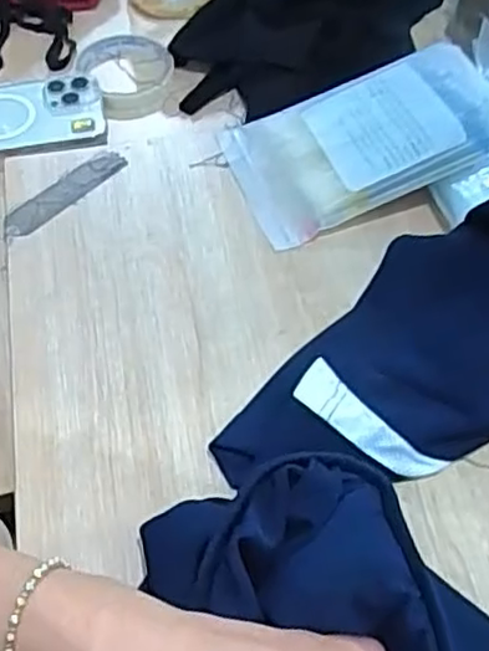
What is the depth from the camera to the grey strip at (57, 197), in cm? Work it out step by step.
Opposite edges: (4, 236), (122, 155)
True size across the view ≈ 10.0 cm
Apparent size = √((122 - 4)² + (236 - 155)²) = 143 px
Focal length ≈ 770 px
Distance = focal length × true size / apparent size = 770 × 10.0 / 143 = 53.8 cm
